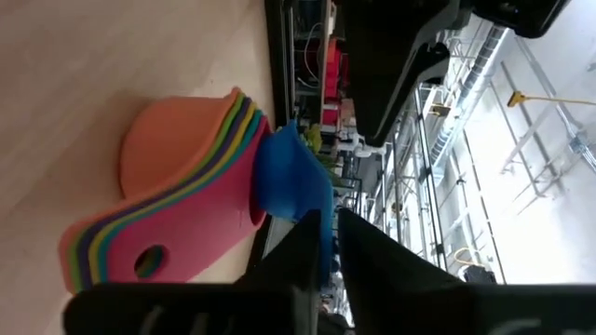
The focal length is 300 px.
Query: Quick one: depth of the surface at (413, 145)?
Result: 481.9 cm.
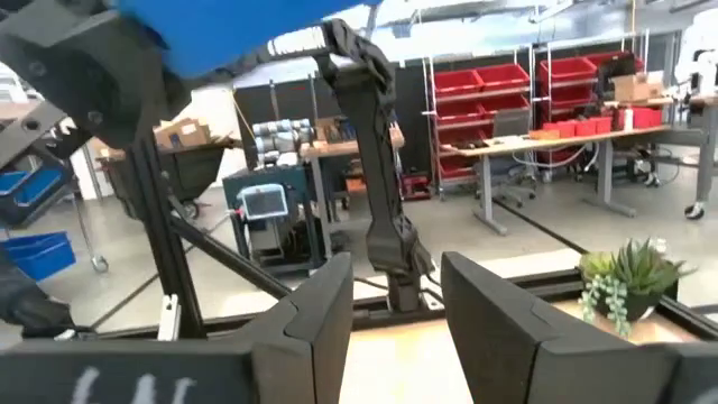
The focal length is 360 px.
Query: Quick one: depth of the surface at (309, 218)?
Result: 261.0 cm.
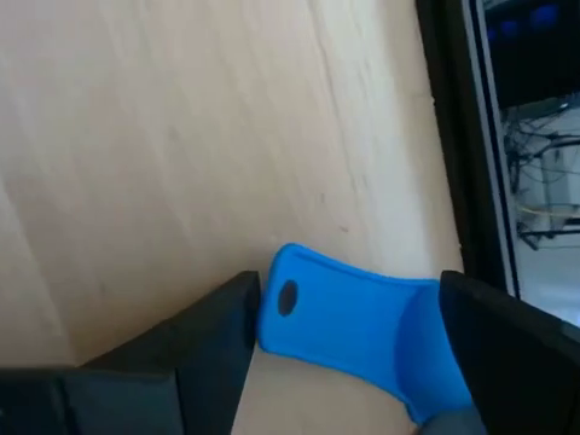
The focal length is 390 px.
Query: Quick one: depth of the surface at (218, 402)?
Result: 7.5 cm.
